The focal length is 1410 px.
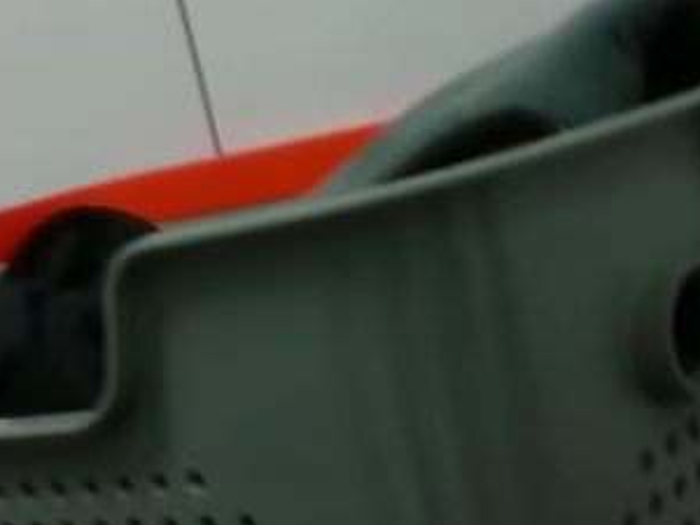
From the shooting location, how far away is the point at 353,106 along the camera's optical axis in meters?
0.552

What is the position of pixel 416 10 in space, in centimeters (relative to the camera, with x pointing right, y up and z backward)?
(2.5, 9.4, -52.6)

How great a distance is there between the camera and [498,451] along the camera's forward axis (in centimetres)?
27.0

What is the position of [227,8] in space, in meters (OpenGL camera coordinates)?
(-0.051, 0.106, -0.582)

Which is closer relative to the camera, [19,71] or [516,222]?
[516,222]

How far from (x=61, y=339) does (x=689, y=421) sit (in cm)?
19.6

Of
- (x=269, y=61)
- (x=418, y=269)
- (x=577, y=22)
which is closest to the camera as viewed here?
(x=418, y=269)

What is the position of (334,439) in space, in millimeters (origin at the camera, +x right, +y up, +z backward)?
(-3, -34, -273)

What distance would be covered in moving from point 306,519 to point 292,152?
0.306 meters

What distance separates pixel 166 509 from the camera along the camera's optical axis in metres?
0.298

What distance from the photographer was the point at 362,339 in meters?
0.266

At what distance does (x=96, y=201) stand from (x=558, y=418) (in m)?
0.384

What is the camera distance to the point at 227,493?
28.9 centimetres

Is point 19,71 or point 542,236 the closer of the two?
point 542,236

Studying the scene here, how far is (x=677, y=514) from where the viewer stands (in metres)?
0.305

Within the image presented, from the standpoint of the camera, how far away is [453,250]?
0.859ft

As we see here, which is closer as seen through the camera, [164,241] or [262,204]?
[164,241]

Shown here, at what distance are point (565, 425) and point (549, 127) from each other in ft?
0.198

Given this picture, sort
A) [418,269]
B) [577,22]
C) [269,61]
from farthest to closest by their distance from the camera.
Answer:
[269,61] → [577,22] → [418,269]

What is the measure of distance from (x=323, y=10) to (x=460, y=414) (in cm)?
31.4

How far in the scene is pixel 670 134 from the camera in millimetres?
306

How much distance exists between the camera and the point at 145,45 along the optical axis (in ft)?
2.018

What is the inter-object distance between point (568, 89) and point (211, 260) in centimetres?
9.6
